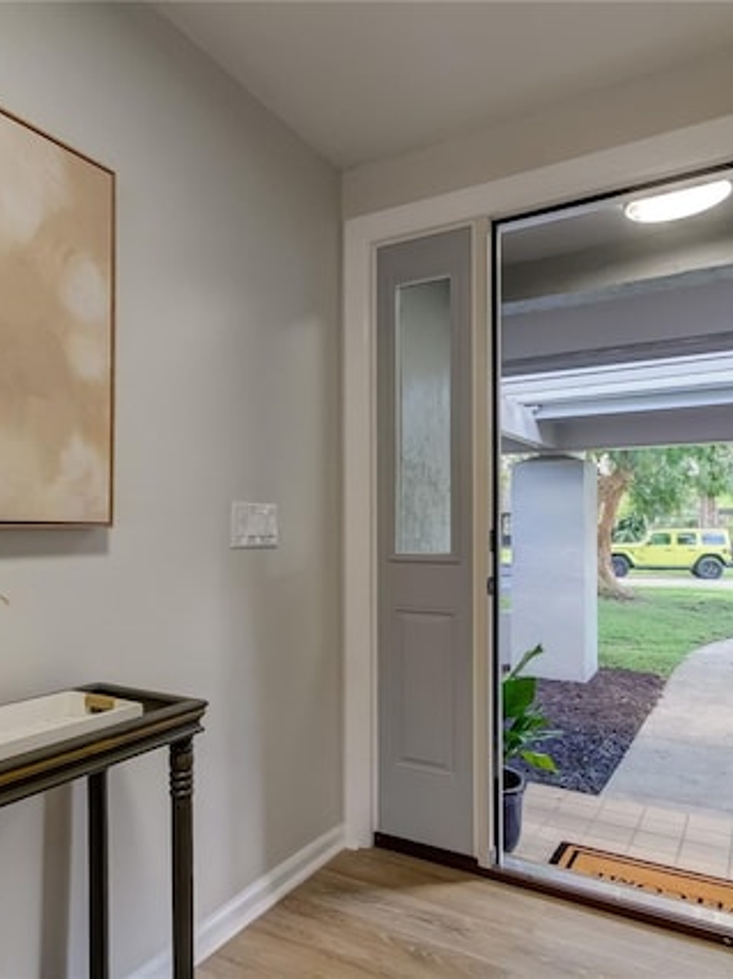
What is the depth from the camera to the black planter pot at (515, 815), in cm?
262.2
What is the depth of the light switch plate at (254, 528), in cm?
210.0
